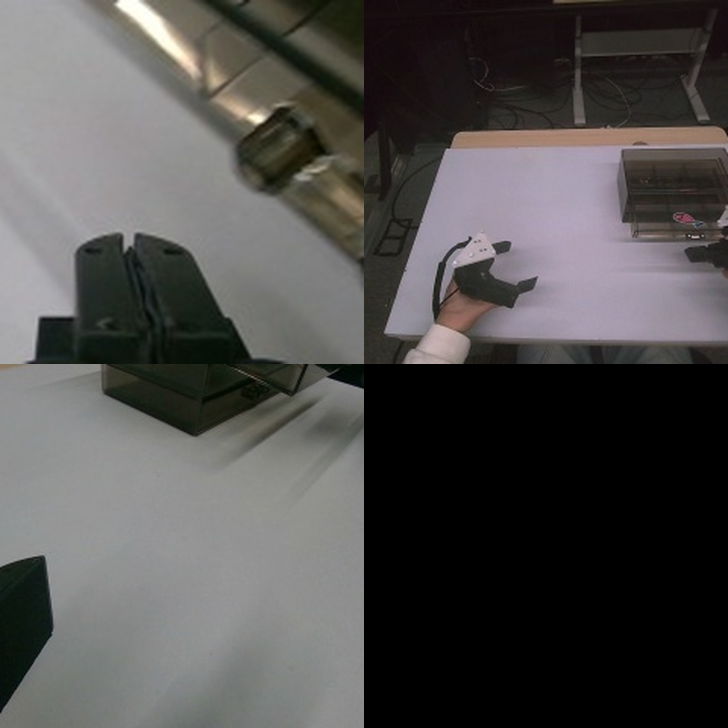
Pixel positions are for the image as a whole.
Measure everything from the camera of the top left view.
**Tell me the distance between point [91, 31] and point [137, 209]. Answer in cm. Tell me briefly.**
About 7.6 cm, straight-line.

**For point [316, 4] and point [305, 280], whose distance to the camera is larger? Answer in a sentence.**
It would be point [316, 4].

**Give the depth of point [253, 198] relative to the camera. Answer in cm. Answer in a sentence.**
It's about 18.5 cm away.

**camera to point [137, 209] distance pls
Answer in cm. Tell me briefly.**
18.4 cm or so.

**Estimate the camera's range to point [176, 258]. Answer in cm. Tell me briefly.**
Somewhere near 10.4 cm.

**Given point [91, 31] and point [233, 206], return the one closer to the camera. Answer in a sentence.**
That would be point [233, 206].

